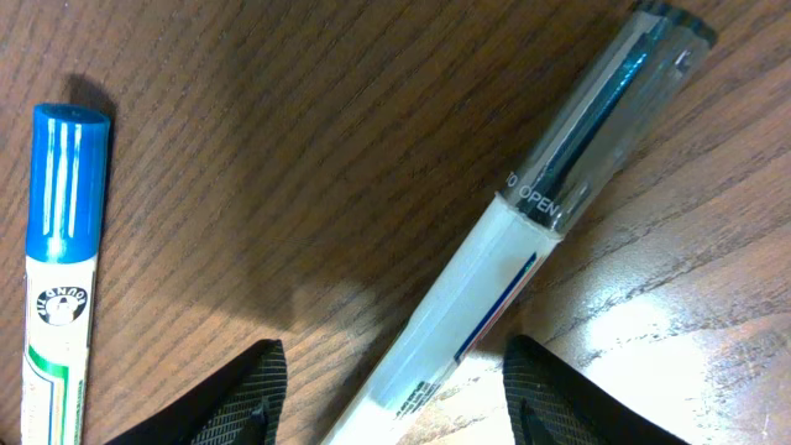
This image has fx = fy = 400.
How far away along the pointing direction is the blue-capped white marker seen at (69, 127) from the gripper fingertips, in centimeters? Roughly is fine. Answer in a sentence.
The forward offset of the blue-capped white marker seen at (69, 127) from the gripper's fingertips along the gripper's axis is 2 cm.
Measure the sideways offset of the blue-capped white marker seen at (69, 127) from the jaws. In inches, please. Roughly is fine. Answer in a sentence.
Seen from the wrist camera, the blue-capped white marker seen at (69, 127) is offset from the fingertips by 3 in left.
